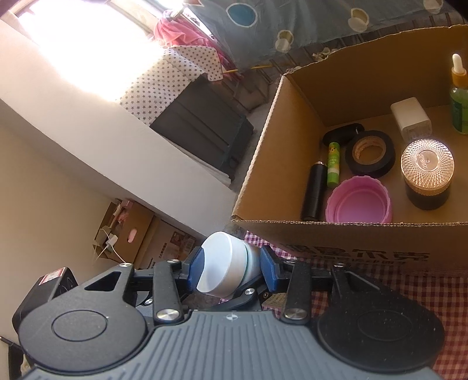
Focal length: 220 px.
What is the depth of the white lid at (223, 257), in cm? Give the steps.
True size ≈ 4.3 cm
Edge pixels: (219, 297), (226, 233)
Size in the image = √((226 - 219)² + (297 - 233)²) = 64 px
Depth = focal length · true size / size in the image = 220 · 4.3 / 64 = 14.8 cm
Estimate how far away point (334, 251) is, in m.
0.16
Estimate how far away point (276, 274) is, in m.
0.09
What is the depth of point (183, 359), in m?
0.04
